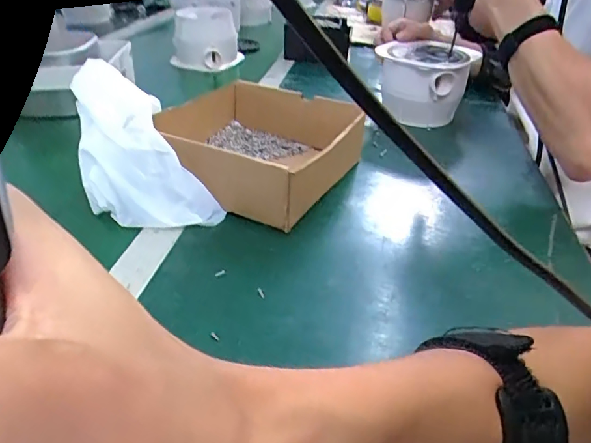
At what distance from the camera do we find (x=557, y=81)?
0.536 m

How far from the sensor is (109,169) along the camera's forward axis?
46.8 centimetres

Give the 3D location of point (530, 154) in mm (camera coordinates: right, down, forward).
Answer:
(325, -92, 651)

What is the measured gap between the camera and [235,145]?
623mm

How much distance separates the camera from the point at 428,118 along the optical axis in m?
0.699

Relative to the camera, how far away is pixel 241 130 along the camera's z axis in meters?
0.652

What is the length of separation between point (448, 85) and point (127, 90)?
436mm

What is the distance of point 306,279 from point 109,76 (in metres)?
0.305

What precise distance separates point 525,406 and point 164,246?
34.1 cm

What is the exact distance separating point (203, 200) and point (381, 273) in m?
0.190

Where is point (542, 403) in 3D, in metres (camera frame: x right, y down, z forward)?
(0.099, 0.073, 0.190)

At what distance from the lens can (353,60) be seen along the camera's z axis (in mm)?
956

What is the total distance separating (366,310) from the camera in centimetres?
38.8

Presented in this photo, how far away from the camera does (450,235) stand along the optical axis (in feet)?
1.584

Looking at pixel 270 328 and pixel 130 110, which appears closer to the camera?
pixel 270 328

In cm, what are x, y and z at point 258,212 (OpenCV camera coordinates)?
(-3.7, -0.9, 47.2)

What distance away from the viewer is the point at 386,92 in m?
0.708

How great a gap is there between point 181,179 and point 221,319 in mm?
163

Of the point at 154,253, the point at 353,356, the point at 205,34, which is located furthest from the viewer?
the point at 205,34

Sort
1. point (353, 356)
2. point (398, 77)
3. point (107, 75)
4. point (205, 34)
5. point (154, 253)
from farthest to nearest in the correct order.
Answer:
point (205, 34), point (398, 77), point (107, 75), point (154, 253), point (353, 356)

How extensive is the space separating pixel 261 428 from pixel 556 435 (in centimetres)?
14.3

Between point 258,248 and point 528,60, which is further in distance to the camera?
point 528,60

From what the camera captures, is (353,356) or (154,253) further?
(154,253)
